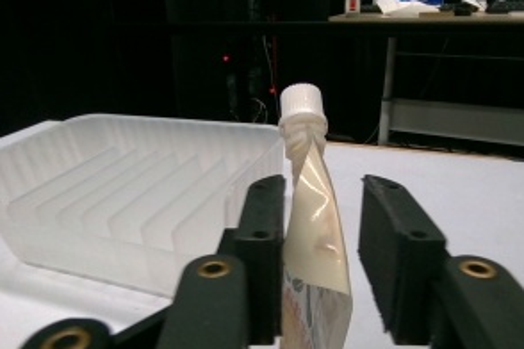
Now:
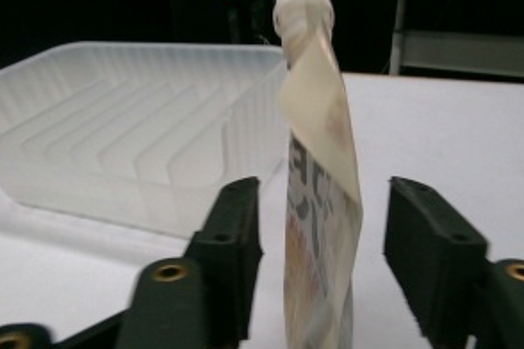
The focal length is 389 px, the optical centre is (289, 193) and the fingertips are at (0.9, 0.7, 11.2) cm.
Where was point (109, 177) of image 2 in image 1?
[116, 241]
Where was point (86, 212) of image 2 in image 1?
[89, 273]
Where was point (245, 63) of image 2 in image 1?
[245, 138]
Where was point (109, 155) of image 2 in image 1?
[118, 222]
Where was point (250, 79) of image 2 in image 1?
[249, 153]
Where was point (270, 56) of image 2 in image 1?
[268, 132]
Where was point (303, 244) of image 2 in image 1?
[297, 313]
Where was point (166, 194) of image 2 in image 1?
[169, 260]
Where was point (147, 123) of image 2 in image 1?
[153, 192]
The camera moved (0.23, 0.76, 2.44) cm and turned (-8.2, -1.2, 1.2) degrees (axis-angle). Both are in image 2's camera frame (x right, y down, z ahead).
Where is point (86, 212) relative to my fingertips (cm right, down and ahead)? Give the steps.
In image 1: (89, 273)
Lens distortion: small
With the camera's turn undone = (89, 273) rotated by (8.2, 1.2, -1.2) degrees = (104, 220)
Disparity in x = 104 − 86 = 18 px
Pixels from centre = 104 − 289 = -185 px
Depth = (focal length × move right − pixels from centre × move ahead) ÷ disparity = (389 × 0.23 − (-185) × 2.44) ÷ 18 = (89.47 − (-451.4)) ÷ 18 = 540.87 ÷ 18 = 30.0 cm
Right of the camera = (x − centre x) × depth ÷ focal length = (86 − 289) × 30.0 ÷ 389 = -15.7 cm
Down from the camera = (y − centre y) × depth ÷ focal length = (212 − 193) × 30.0 ÷ 389 = 1.5 cm
From the fingertips = (right, down, depth) − fingertips = (-15.7, 1.5, 30.0) − (0.9, 0.7, 11.2) = (-16.6, 0.8, 18.8) cm
Between the fingers? no
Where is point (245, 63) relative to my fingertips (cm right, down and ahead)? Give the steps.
In image 1: (245, 138)
Lens distortion: small
With the camera's turn undone = (245, 138) rotated by (8.2, 1.2, -1.2) degrees = (250, 81)
Disparity in y = 81 − 63 = 18 px
Pixels from centre = 81 − 193 = -112 px
Depth = (focal length × move down − pixels from centre × move ahead) ÷ disparity = (389 × 0.76 − (-112) × 2.44) ÷ 18 = (295.64 − (-273.28)) ÷ 18 = 568.92 ÷ 18 = 31.6 cm
Right of the camera = (x − centre x) × depth ÷ focal length = (245 − 289) × 31.6 ÷ 389 = -3.6 cm
Down from the camera = (y − centre y) × depth ÷ focal length = (63 − 193) × 31.6 ÷ 389 = -10.6 cm
From the fingertips = (right, down, depth) − fingertips = (-3.6, -10.6, 31.6) − (0.9, 0.7, 11.2) = (-4.5, -11.3, 20.4) cm
Between the fingers? no
